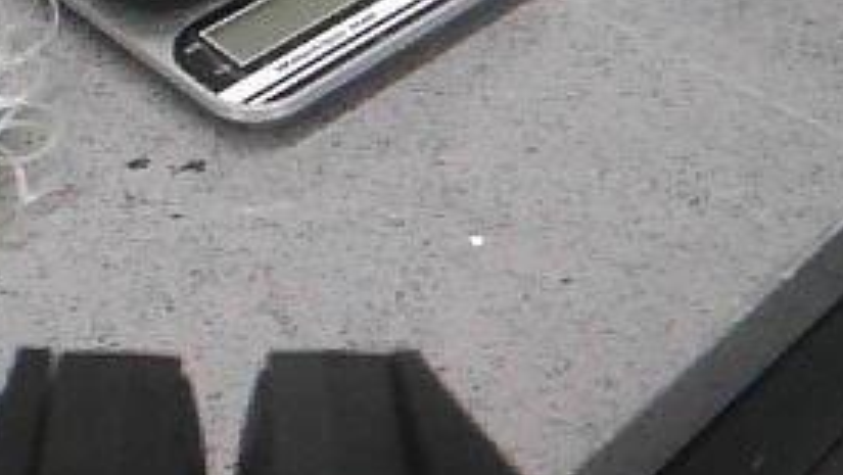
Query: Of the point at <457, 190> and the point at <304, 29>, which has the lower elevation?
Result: the point at <457, 190>
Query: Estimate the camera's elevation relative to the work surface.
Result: roughly 29.8 centimetres
